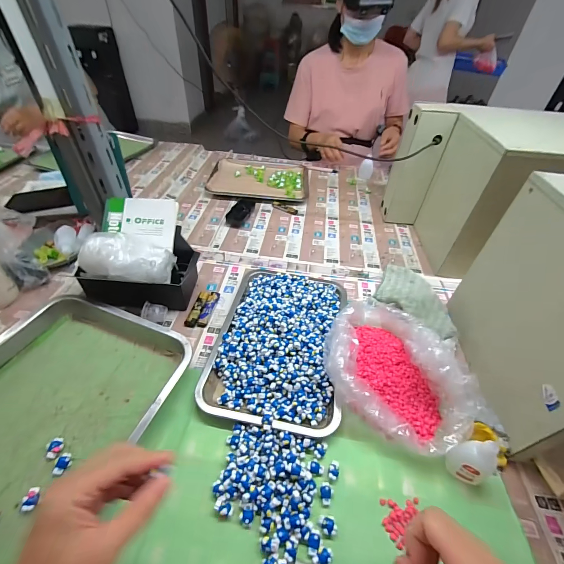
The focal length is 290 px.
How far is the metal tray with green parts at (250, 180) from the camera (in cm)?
95.3
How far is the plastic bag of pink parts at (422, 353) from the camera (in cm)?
42.4
